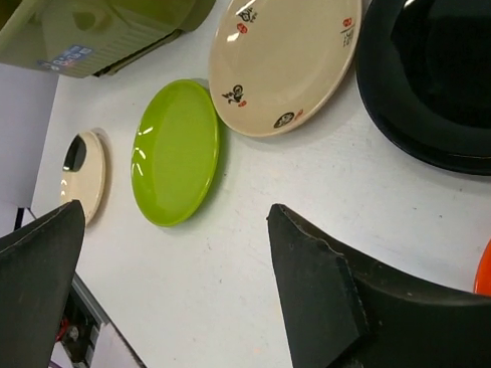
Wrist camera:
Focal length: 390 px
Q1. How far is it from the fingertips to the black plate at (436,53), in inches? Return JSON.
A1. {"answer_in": 7.1}

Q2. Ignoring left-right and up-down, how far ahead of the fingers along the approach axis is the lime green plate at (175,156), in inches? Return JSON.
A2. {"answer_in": 7.5}

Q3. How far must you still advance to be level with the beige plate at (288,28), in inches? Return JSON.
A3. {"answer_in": 8.1}

